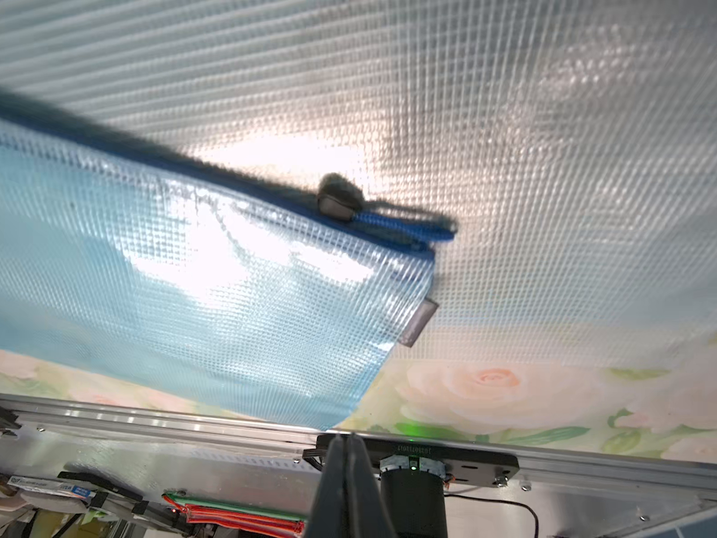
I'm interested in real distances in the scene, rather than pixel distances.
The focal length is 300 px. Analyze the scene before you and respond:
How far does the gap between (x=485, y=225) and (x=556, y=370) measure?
0.420 feet

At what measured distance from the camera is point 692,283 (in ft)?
0.477

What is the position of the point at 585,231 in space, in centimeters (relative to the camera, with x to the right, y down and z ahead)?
(9.2, -1.4, 13.1)

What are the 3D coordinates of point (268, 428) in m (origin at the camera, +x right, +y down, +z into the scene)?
(-0.096, 0.158, 0.311)

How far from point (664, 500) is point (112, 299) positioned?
1.718 feet

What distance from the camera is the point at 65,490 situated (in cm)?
54.8

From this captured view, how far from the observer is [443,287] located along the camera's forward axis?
15.6cm

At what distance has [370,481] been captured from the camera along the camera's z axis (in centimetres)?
7.1

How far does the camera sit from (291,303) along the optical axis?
0.156 meters

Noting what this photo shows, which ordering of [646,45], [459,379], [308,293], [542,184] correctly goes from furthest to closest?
[459,379] > [308,293] > [542,184] > [646,45]

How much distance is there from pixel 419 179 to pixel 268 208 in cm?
6.3

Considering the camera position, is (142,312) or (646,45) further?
(142,312)

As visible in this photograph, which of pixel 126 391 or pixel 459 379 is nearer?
pixel 459 379

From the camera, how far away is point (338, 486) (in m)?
0.068

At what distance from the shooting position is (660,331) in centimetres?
17.0

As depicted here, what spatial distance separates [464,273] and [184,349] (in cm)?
18.4

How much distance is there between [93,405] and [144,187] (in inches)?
12.89

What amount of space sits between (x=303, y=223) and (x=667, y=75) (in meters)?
0.122

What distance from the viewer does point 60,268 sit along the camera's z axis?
15.7cm

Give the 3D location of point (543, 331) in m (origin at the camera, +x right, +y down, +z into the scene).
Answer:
(0.103, 0.033, 0.177)

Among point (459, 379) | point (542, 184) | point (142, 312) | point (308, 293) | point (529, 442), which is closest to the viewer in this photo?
point (542, 184)

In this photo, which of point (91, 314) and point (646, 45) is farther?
point (91, 314)

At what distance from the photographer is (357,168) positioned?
0.118m
